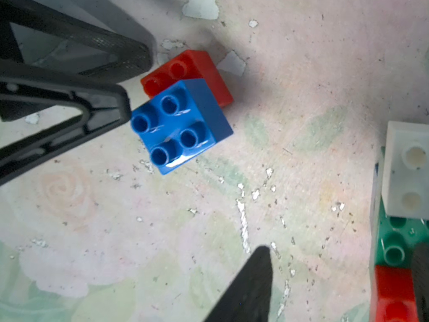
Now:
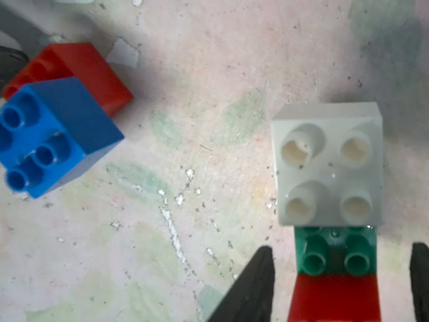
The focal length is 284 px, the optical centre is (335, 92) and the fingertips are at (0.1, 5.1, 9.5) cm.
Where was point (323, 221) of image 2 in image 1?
[426, 214]
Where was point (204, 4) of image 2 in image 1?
[308, 32]
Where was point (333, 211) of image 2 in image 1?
out of view
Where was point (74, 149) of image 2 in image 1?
[208, 136]
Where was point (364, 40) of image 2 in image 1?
out of view
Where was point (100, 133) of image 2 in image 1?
[221, 127]
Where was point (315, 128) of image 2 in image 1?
out of view
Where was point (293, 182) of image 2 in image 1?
[410, 180]
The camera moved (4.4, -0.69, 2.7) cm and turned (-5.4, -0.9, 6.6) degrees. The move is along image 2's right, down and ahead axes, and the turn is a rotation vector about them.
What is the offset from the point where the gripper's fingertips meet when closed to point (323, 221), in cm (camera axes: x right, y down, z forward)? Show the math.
In image 1: (426, 214)
Lens distortion: small
Corrected for the turn = (426, 214) rotated by (5.4, 0.9, -6.6) degrees = (439, 173)
Parallax in x = 439 − 323 = 116 px
Pixels from centre = 439 − 335 = 104 px
Depth = (focal length × move right − pixels from centre × move ahead) ÷ parallax = (284 × 4.4 − 104 × 2.7) ÷ 116 = (1249.6 − 280.8) ÷ 116 = 968.8 ÷ 116 = 8.4 cm
Right of the camera ≈ -0.3 cm
Down from the camera ≈ 3.5 cm
From the fingertips = (right, down, depth) − fingertips = (-0.3, 3.5, 8.4) − (0.1, 5.1, 9.5) = (-0.4, -1.6, -1.1) cm
Between the fingers? no
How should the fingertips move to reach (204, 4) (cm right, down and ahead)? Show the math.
In image 1: (308, 32)
Lens distortion: small
Corrected for the turn = (308, 32) rotated by (5.4, 0.9, -6.6) degrees = (303, 7)
Parallax in x = 303 − 204 = 99 px
Pixels from centre = 303 − 335 = -32 px
Depth = (focal length × move right − pixels from centre × move ahead) ÷ parallax = (284 × 4.4 − (-32) × 2.7) ÷ 99 = (1249.6 − (-86.4)) ÷ 99 = 1336 ÷ 99 = 13.5 cm
Right of the camera ≈ -6.3 cm
Down from the camera ≈ -3.9 cm
From the fingertips = (right, down, depth) − fingertips = (-6.3, -3.9, 13.5) − (0.1, 5.1, 9.5) = (-6.4, -9.0, 4.0) cm
Between the fingers? no
